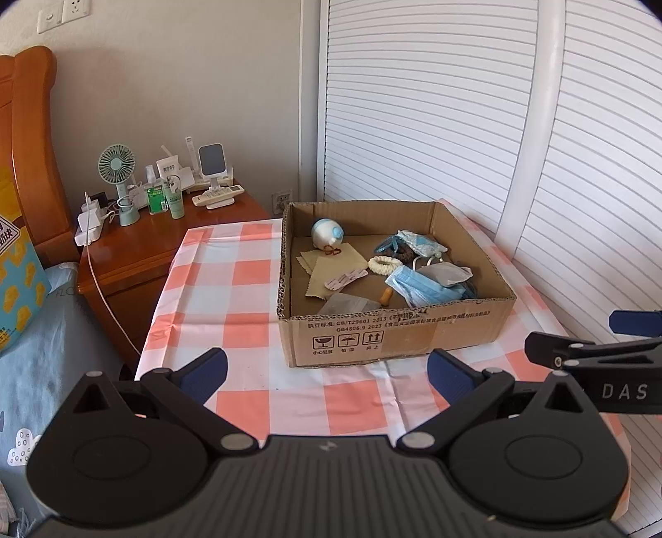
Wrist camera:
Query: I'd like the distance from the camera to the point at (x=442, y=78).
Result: 524 mm.
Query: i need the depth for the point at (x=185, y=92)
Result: 736 mm.
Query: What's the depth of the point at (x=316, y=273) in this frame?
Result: 402 mm.
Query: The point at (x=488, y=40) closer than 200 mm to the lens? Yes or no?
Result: No.
